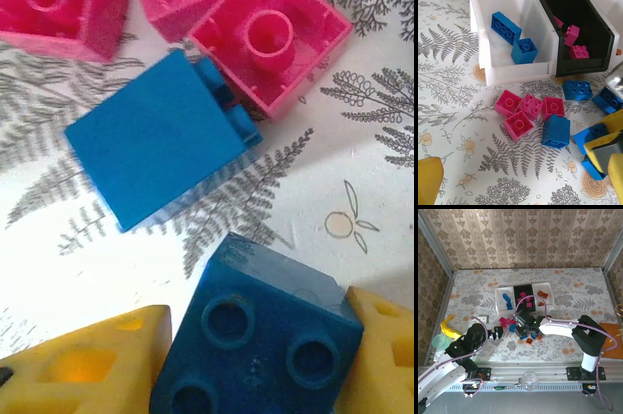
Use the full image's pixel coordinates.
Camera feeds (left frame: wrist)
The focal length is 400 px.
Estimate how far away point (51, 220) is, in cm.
13.6
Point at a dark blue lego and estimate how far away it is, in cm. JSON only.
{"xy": [260, 333], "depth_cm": 7.2}
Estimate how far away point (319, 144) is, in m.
0.125
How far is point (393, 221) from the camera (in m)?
0.121
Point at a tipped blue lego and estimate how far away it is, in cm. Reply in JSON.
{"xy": [158, 139], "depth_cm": 9.9}
